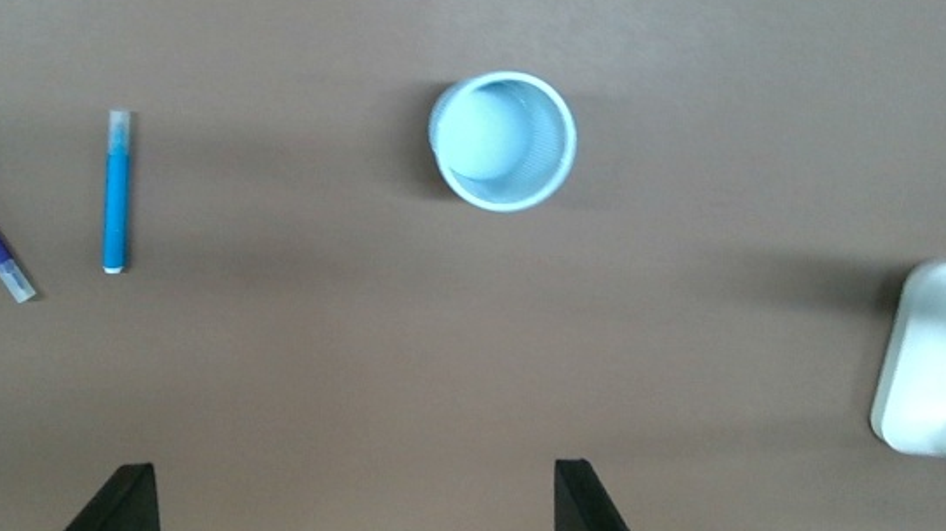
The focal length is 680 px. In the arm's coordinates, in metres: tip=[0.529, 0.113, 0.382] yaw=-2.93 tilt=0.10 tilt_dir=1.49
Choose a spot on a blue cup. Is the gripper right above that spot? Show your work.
Blue cup: at (504, 138)
Spot straight below the gripper: (397, 199)
Offset right in the image ≈ 0.083 m
Offset up in the image ≈ 0.048 m
Image right, in the arm's axes = (cos(yaw), sin(yaw)) = (cos(-2.93), sin(-2.93)) = (-0.978, -0.210)
Image up, in the arm's axes = (-sin(yaw), cos(yaw)) = (0.210, -0.978)
Move = offset right * image right + offset up * image up = 0.083 * (-0.978, -0.210) + 0.048 * (0.210, -0.978) = (-0.071, -0.064) m
Goal = tip + move = (0.529, 0.113) + (-0.071, -0.064) = (0.458, 0.049) m
Distance to move = sqrt((-0.071)^2 + (-0.064)^2) = 0.096 m
Lined up (within 0.02 m)? 0.096 >= 0.02, so no
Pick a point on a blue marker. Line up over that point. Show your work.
Blue marker: at (115, 194)
Spot straight below the gripper: (397, 199)
Offset right in the image ≈ -0.221 m
Offset up in the image ≈ 0.009 m
Image right, in the arm's axes = (cos(yaw), sin(yaw)) = (cos(-2.93), sin(-2.93)) = (-0.978, -0.210)
Image up, in the arm's axes = (-sin(yaw), cos(yaw)) = (0.210, -0.978)
Move = offset right * image right + offset up * image up = -0.221 * (-0.978, -0.210) + 0.009 * (0.210, -0.978) = (0.218, 0.038) m
Goal = tip + move = (0.529, 0.113) + (0.218, 0.038) = (0.747, 0.151) m
Distance to move = sqrt(0.218^2 + 0.038^2) = 0.221 m
Lined up before moving (within 0.02 m)? 0.221 >= 0.02, so no
